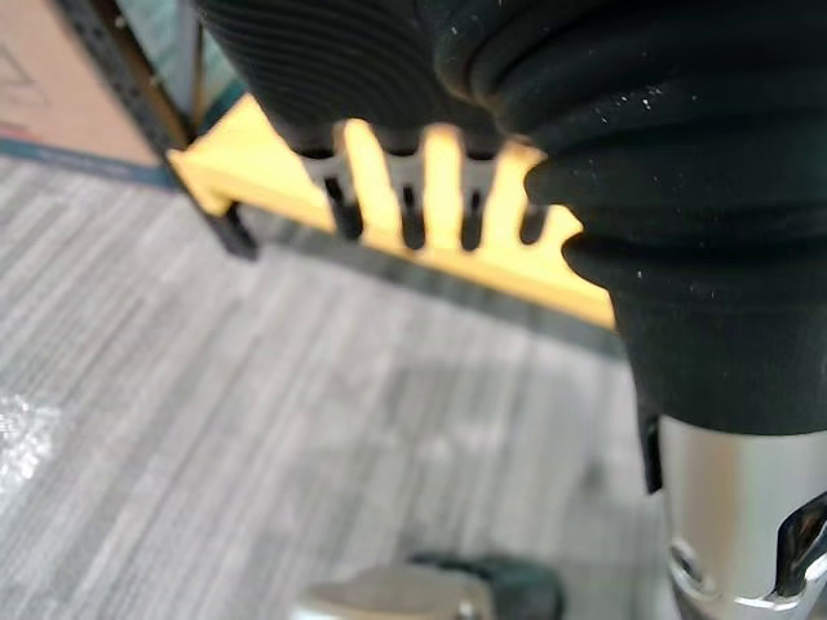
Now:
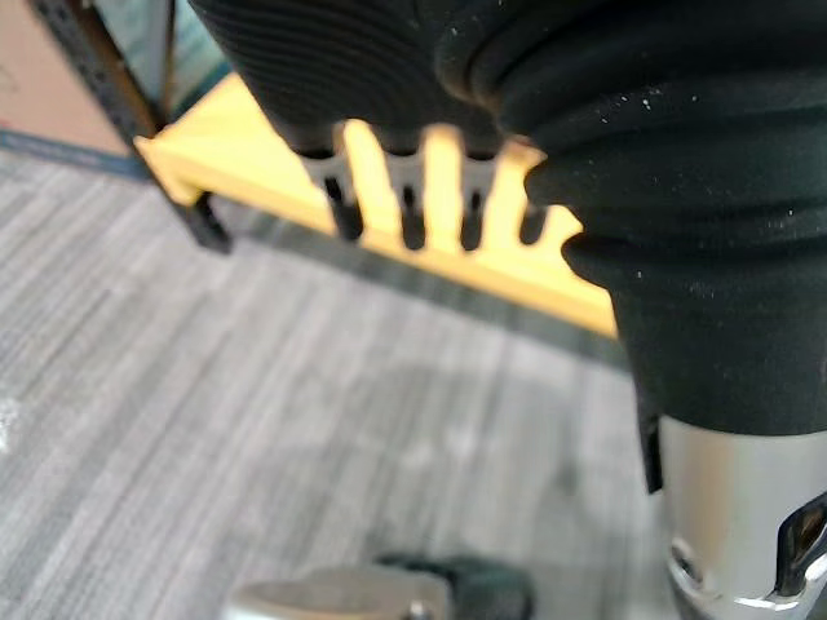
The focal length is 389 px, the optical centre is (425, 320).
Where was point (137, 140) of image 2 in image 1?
[170, 153]
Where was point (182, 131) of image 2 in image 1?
[211, 143]
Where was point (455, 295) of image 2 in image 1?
[476, 296]
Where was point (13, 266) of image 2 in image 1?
[49, 277]
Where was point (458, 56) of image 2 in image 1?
on the gripper
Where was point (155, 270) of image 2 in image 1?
[186, 278]
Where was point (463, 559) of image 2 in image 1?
[494, 558]
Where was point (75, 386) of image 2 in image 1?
[114, 392]
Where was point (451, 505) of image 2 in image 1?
[480, 504]
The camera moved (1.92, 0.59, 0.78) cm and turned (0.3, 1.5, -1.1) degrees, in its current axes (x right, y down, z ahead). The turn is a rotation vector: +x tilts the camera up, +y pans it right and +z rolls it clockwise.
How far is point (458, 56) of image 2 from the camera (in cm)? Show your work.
Same point in image 1: it moves with the camera, so can't triangulate
Estimated depth: about 6.3 cm
